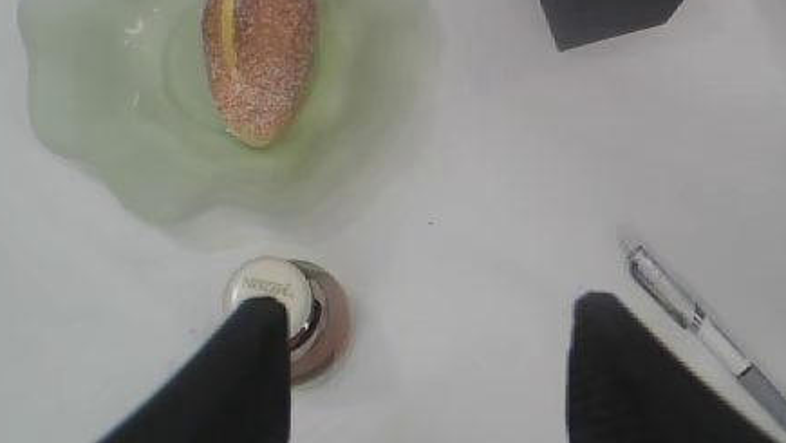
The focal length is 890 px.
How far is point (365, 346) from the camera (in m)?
0.49
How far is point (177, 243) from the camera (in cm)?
50.2
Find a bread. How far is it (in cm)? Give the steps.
Location: (259, 22)
Endpoints: (205, 47), (313, 47)
Size in pixels = 313 − 205 = 108 px
Actual size ≈ 5.7 cm
Distance = focal length × actual size / size in pixels = 890 × 5.7 / 108 = 47.0 cm
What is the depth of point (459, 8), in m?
0.55
